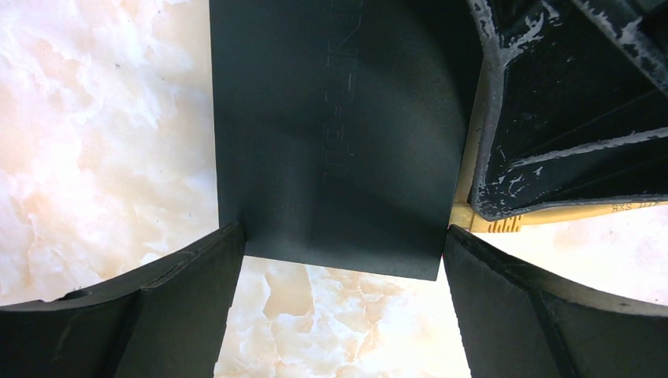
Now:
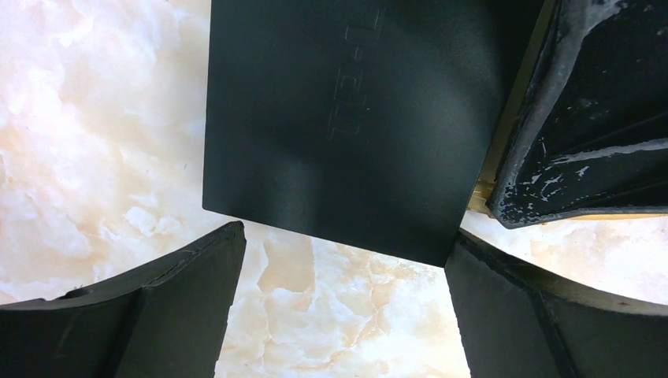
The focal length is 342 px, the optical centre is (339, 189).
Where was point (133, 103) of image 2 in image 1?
[141, 165]
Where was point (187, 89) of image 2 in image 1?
[186, 150]
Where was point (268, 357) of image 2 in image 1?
[279, 377]
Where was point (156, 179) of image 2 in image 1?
[165, 227]
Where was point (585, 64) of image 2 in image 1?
on the gripper
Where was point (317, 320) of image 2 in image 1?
[319, 339]
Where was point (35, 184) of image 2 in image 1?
[61, 241]
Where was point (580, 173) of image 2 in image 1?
moved
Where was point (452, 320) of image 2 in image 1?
[443, 327]
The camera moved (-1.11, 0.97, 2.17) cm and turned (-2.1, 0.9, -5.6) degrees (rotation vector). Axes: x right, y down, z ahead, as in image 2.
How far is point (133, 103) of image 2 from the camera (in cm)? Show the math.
In image 1: (141, 165)
Lens distortion: small
Without the rotation = (141, 165) rotated by (2.1, -0.9, 5.6) degrees = (137, 132)
Parallax in y = 132 − 103 = 29 px
Pixels from centre = 132 − 189 = -57 px
Depth = (focal length × move down − pixels from centre × move ahead) ÷ parallax = (342 × 0.97 − (-57) × 2.17) ÷ 29 = (331.74 − (-123.69)) ÷ 29 = 455.43 ÷ 29 = 15.7 cm
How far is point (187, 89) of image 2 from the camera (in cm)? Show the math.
In image 1: (186, 150)
Lens distortion: small
Without the rotation = (186, 150) rotated by (2.1, -0.9, 5.6) degrees = (184, 122)
Parallax in y = 122 − 89 = 33 px
Pixels from centre = 122 − 189 = -67 px
Depth = (focal length × move down − pixels from centre × move ahead) ÷ parallax = (342 × 0.97 − (-67) × 2.17) ÷ 33 = (331.74 − (-145.39)) ÷ 33 = 477.13 ÷ 33 = 14.5 cm
